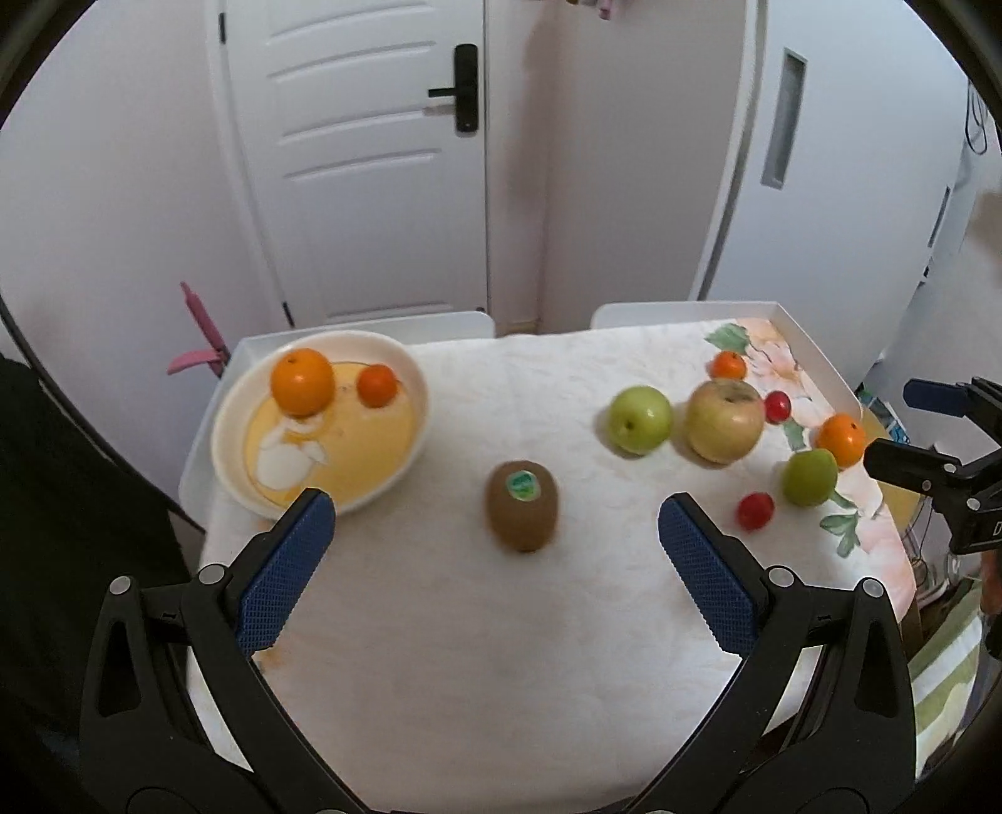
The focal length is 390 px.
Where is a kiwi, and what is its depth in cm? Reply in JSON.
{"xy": [521, 506], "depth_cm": 23.2}
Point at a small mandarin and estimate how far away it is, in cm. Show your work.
Position in the image: (376, 386)
Opposite edges: (356, 386), (401, 386)
Size in the image = 401 - 356 = 45 px
Actual size ~ 3.8 cm
Depth = focal length * actual size / size in the image = 390 * 3.8 / 45 = 32.9 cm
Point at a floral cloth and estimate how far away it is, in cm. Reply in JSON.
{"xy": [501, 658], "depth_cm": 19.2}
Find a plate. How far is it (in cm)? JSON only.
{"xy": [226, 432], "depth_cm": 27.1}
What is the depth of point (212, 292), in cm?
84.5
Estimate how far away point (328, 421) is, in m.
0.312
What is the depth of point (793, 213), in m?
0.389
